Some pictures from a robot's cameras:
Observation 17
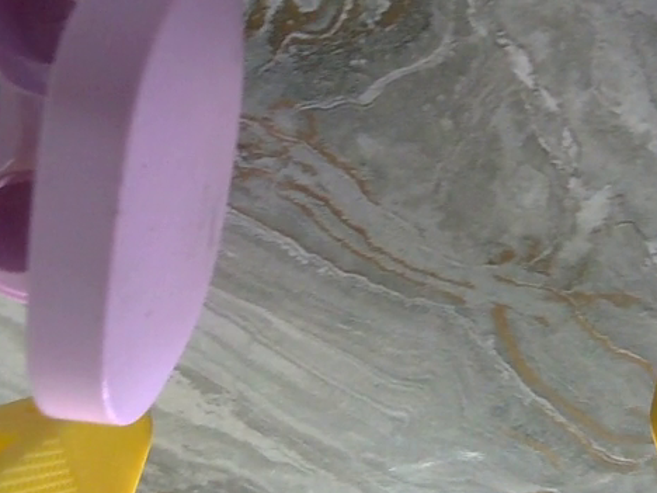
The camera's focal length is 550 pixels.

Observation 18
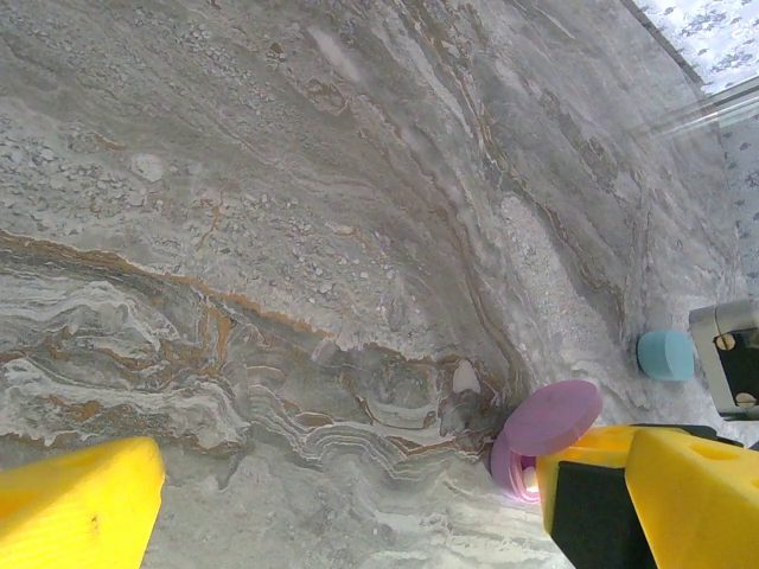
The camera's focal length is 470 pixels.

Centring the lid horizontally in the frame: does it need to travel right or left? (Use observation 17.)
right

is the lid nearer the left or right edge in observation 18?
right

